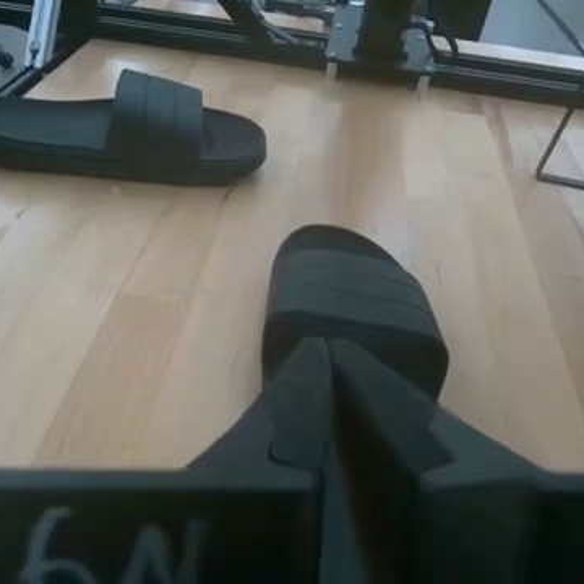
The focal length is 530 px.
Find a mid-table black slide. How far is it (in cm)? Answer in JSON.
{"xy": [145, 137], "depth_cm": 39.3}
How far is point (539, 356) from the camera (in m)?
0.33
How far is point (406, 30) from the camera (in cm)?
59.7
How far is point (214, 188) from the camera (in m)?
0.42
